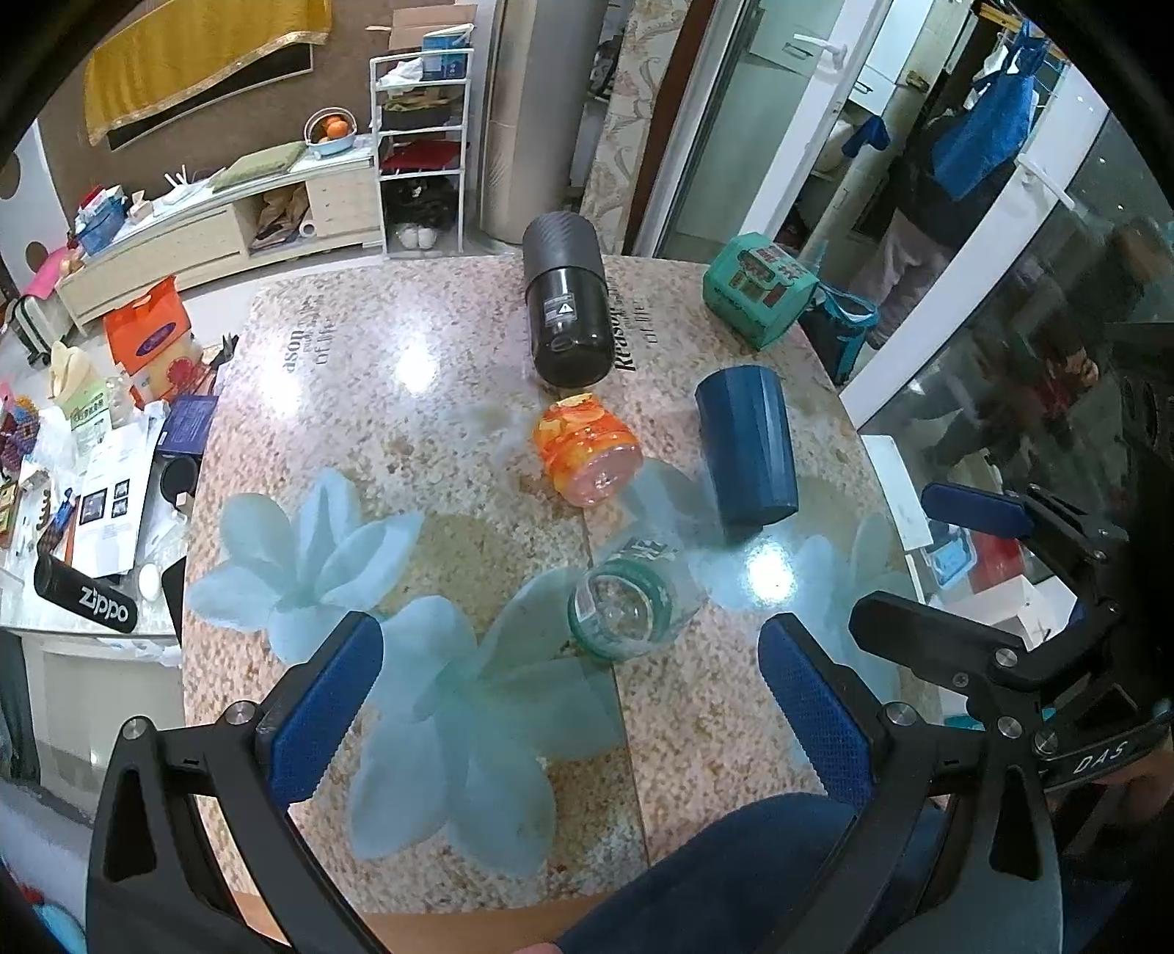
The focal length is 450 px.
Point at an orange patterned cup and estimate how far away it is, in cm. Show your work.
Pixel: (587, 458)
Endpoints: (548, 479), (619, 418)
Size in the image = sqrt((619 - 548)^2 + (479 - 418)^2) = 94 px
Real size ≈ 6.1 cm
Depth = focal length * real size / size in the image = 450 * 6.1 / 94 = 29.2 cm
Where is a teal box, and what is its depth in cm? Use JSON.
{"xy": [759, 290], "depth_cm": 38.5}
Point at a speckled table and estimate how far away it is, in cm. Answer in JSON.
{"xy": [412, 410], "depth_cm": 34.4}
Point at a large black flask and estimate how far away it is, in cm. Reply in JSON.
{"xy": [565, 309], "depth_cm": 32.8}
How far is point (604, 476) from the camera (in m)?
0.304
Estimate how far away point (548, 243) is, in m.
0.363
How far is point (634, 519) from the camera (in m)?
0.335
